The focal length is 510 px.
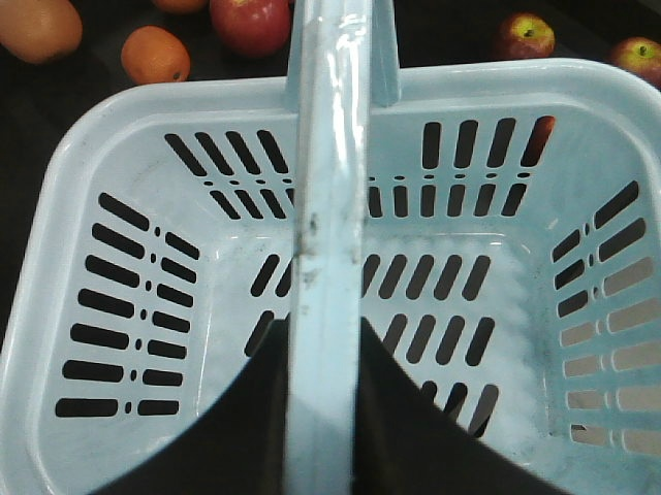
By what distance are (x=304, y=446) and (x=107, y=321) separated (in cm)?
20.5

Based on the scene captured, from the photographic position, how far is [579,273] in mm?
272

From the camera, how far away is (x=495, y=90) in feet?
0.721

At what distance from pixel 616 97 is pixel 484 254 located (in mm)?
142

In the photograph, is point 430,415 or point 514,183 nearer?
point 430,415

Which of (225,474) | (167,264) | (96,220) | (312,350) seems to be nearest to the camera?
(225,474)

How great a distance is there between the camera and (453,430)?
0.239 ft

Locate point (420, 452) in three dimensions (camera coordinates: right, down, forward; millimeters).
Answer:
(14, 29, 67)

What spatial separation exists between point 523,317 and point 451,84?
0.537ft

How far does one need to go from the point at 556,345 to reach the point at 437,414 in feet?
0.827

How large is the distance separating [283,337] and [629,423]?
0.195 m

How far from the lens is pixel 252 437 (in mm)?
71

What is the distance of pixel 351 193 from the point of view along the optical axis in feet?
0.323

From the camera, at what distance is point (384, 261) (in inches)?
13.66

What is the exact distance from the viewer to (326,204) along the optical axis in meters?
0.098

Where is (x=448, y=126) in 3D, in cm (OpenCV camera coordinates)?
(6.2, -4.7, 23.6)

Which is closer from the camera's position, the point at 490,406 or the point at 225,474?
the point at 225,474

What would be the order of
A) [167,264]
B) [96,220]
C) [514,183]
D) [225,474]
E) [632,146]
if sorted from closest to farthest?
[225,474] < [632,146] < [96,220] < [514,183] < [167,264]

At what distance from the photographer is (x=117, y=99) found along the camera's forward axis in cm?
24.8

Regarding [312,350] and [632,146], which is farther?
[632,146]

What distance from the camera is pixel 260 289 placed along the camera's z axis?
0.356 metres

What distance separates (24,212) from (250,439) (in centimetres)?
60.3

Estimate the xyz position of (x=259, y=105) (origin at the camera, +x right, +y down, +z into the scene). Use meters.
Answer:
(-0.026, -0.058, 0.244)
